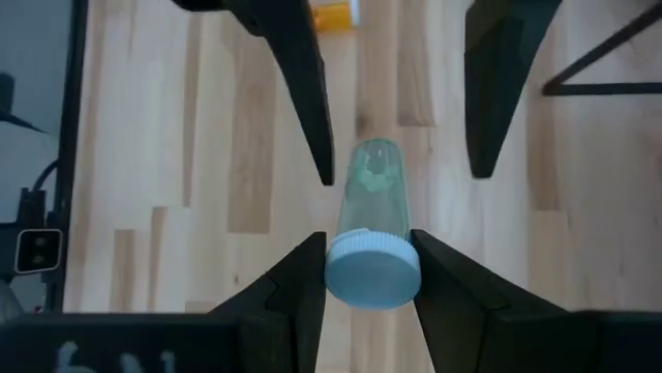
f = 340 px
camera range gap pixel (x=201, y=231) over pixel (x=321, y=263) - 277 mm
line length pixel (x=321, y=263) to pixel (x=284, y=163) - 283 mm
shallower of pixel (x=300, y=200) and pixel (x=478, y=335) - Pixel (x=478, y=335)
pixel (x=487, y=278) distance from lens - 72 mm
